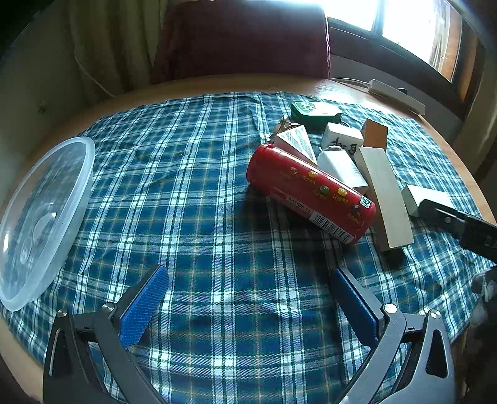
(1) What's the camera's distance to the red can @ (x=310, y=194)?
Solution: It's about 11.1 cm away.
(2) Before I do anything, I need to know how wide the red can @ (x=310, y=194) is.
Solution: Around 3.1 cm, I'd say.
